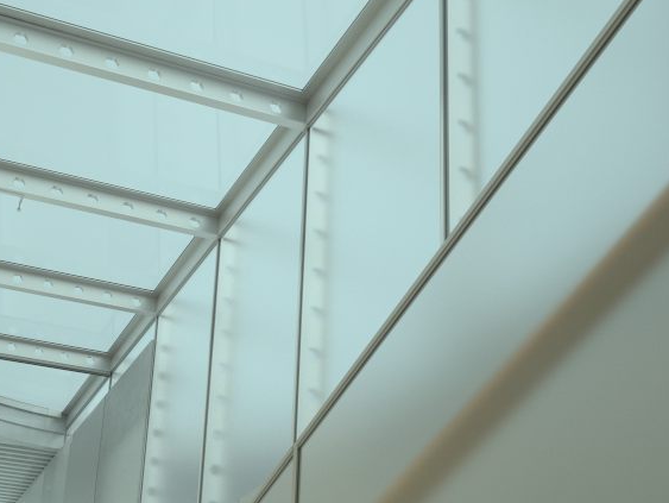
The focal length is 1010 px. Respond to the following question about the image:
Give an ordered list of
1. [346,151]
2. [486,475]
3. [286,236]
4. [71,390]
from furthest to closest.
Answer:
[71,390]
[286,236]
[346,151]
[486,475]

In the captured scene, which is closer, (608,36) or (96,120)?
(608,36)

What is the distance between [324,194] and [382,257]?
1168 millimetres

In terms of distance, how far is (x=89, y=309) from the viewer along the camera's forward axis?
10568 mm

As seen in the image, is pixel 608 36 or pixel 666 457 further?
pixel 608 36

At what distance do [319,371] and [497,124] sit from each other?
6.24 ft

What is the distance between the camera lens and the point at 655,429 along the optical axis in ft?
4.41

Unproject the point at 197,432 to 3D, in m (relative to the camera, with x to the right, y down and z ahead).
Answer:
(-1.11, 1.45, 8.12)

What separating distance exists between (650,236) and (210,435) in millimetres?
6631

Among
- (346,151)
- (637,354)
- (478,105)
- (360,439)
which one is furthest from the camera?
(346,151)

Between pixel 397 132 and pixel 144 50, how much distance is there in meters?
1.99

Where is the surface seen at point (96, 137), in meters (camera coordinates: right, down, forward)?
(-1.82, -0.85, 7.95)

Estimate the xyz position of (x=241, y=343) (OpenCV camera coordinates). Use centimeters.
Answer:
(-70, 69, 770)

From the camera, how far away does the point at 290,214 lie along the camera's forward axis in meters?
7.45

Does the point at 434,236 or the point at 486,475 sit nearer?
the point at 486,475

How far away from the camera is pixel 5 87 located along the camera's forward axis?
7.40 metres

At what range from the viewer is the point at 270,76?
24.4ft

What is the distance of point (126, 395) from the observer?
10484mm

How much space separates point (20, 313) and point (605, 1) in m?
7.57

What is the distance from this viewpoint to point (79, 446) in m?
10.9

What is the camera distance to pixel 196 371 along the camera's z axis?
856cm

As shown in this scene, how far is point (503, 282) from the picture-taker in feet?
5.82

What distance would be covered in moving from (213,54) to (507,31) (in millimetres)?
2495
